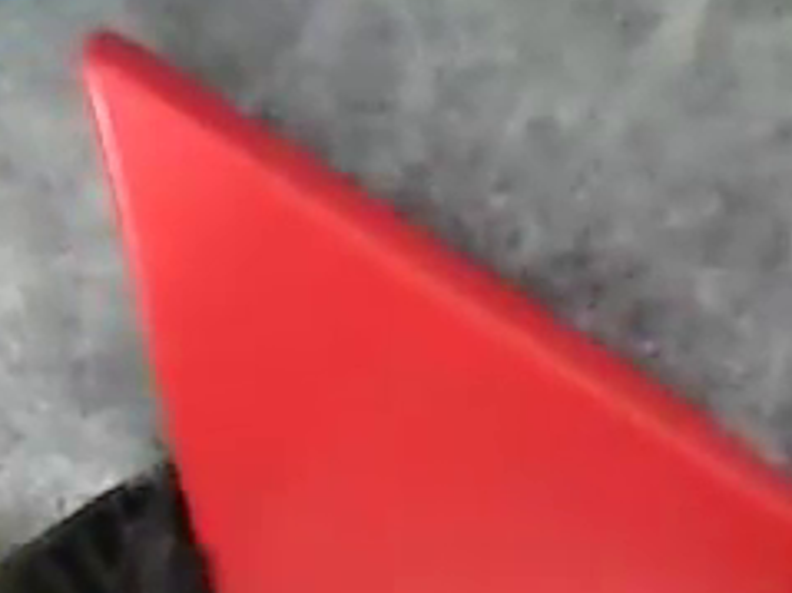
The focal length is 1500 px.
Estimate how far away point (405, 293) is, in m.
0.101
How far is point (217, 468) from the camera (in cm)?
10.8
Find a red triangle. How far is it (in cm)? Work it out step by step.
Location: (515, 584)
Edges: (211, 559), (718, 430)
Apparent span = √((718 - 211)² + (559 - 430)²) = 523 px
True span ≈ 3.8 cm
Distance from the camera = focal length × true span / apparent span = 1500 × 3.8 / 523 = 10.9 cm
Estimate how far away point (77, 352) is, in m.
0.113
